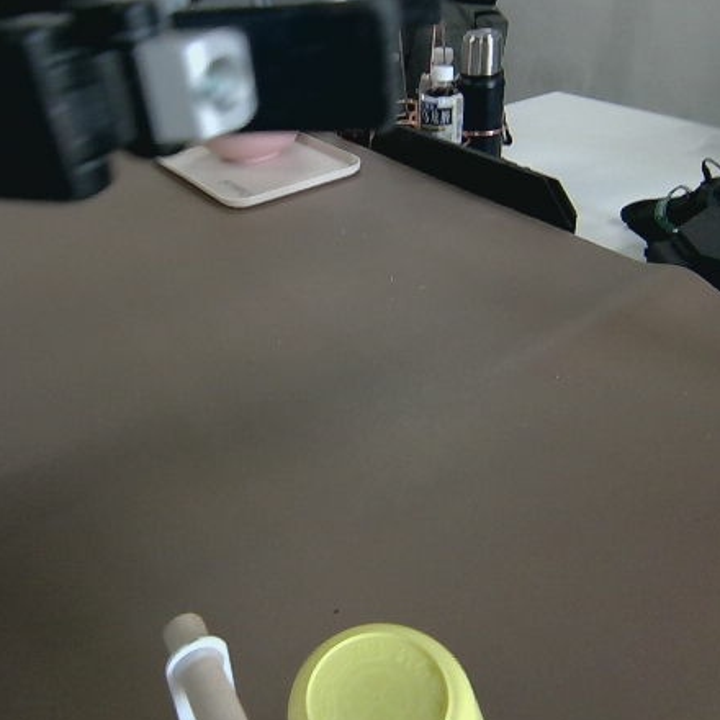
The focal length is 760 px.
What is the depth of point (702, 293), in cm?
69.4
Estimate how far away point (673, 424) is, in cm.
55.5
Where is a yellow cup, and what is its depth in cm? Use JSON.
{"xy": [377, 676], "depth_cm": 23.1}
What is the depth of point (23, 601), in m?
0.475
